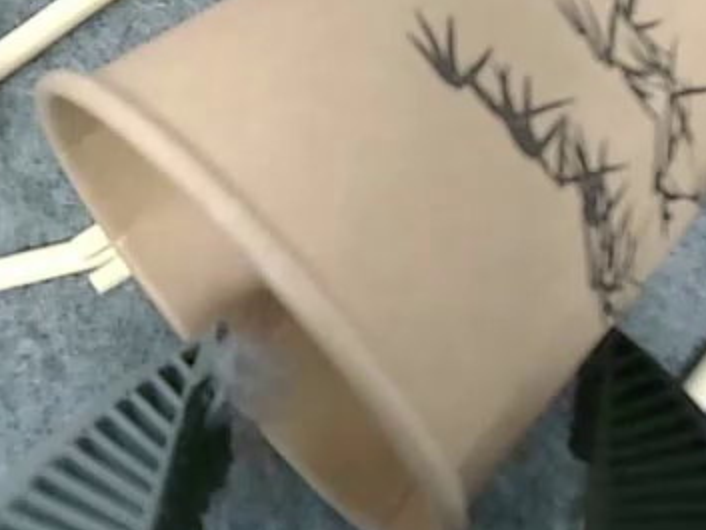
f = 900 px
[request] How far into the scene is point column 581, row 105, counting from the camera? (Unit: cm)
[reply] Estimated at 9.2 centimeters.
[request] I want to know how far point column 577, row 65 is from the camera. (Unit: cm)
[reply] That's 9.3 centimeters.
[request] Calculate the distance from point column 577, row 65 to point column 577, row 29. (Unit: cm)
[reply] roughly 0.4 centimeters
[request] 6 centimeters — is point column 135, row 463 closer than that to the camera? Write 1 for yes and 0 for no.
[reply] 0
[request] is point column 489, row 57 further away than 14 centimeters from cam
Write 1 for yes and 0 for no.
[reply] 0
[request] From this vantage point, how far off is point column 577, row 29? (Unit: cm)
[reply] It's roughly 9.4 centimeters from the lens.
